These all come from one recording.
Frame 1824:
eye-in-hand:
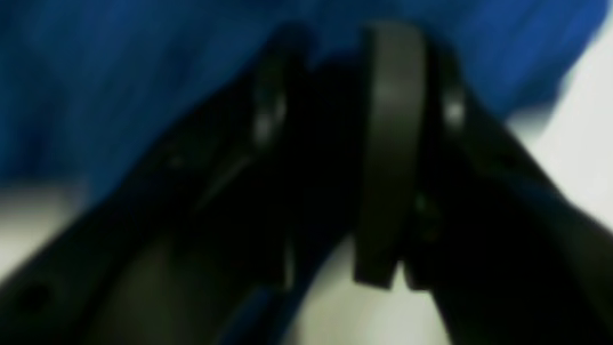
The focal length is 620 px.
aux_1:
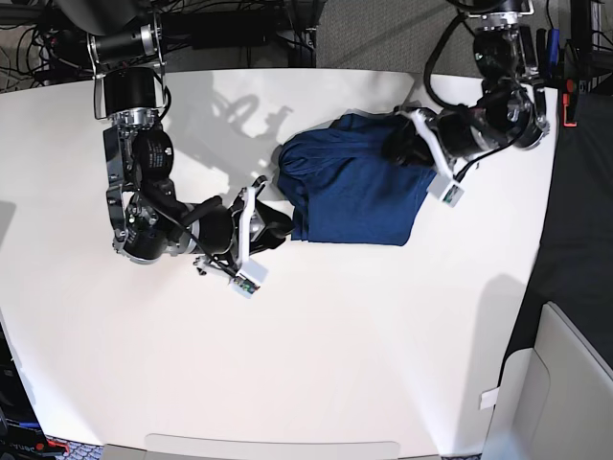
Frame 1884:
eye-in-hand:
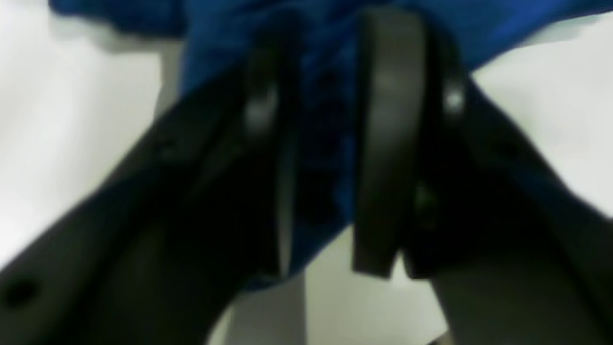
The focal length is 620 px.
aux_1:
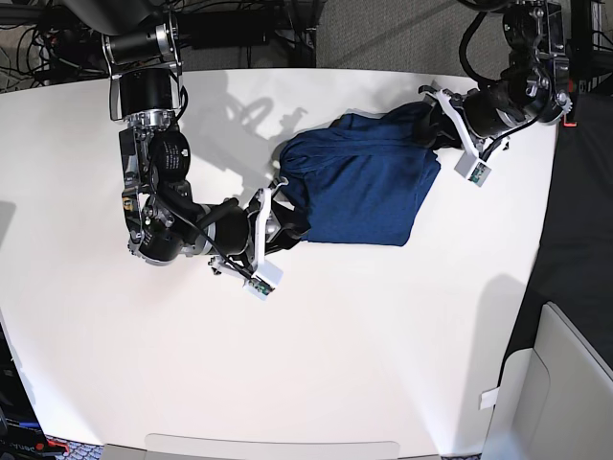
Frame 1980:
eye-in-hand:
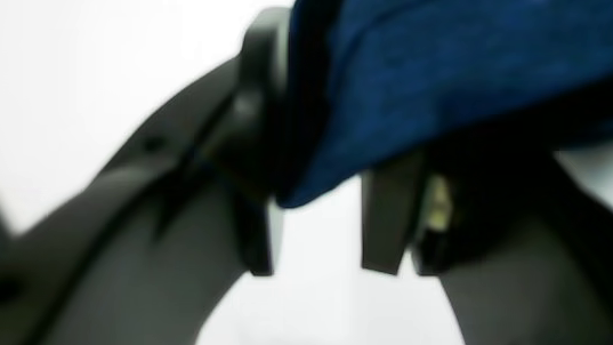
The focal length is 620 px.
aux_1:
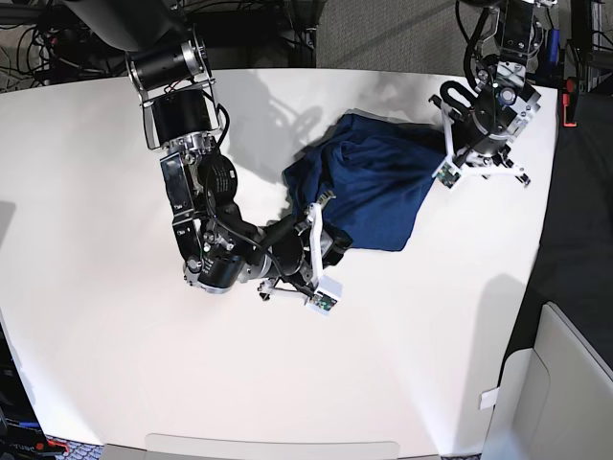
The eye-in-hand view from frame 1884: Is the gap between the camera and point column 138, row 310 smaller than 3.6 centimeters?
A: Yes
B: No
B
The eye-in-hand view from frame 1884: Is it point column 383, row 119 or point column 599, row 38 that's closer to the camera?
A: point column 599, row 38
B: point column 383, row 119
B
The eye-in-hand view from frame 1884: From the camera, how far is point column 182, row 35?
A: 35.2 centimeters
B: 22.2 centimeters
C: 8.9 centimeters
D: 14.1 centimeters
D
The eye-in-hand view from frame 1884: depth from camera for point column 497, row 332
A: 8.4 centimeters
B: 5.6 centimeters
A
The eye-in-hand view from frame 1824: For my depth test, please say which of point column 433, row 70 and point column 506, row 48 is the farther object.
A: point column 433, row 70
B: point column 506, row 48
B
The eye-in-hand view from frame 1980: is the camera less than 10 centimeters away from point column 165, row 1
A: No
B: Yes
A
